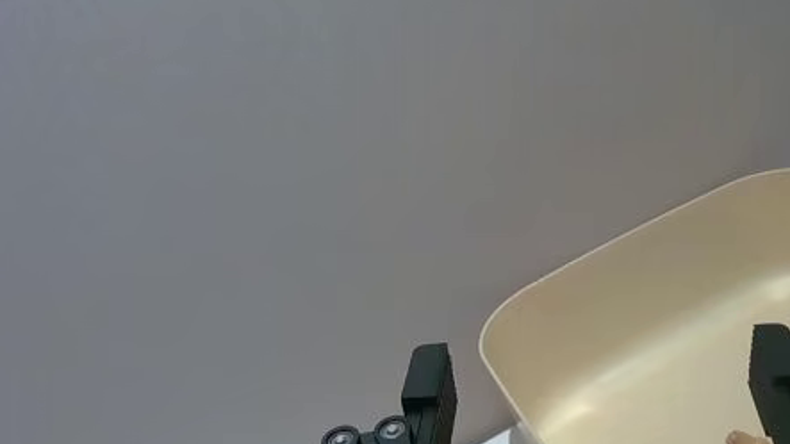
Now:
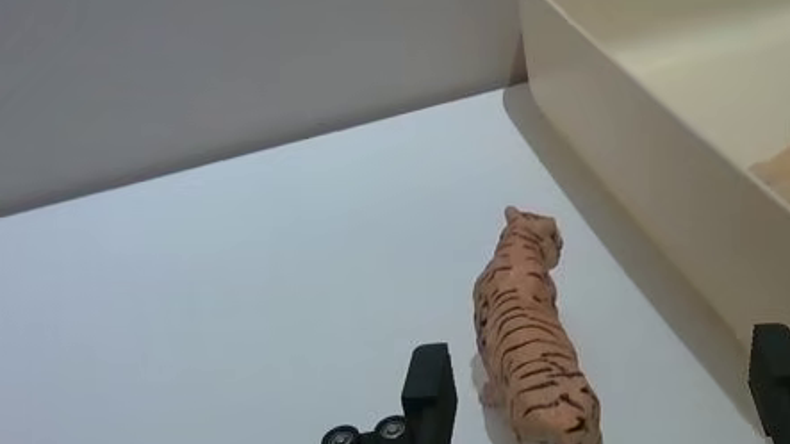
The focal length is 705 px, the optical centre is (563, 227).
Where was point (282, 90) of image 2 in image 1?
out of view
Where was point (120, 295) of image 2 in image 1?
out of view
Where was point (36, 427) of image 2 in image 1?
out of view
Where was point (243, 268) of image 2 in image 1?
out of view
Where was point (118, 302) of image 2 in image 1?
out of view
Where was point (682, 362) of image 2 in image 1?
out of view
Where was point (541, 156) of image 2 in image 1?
out of view
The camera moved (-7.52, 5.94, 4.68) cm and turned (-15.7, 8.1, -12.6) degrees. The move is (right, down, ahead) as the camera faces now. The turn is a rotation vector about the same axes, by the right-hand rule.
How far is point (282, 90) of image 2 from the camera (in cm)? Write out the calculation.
In image 1: out of view, so can't triangulate
Estimated depth: about 32.0 cm
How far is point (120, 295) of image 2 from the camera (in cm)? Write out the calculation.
In image 1: out of view, so can't triangulate
Estimated depth: about 24.4 cm
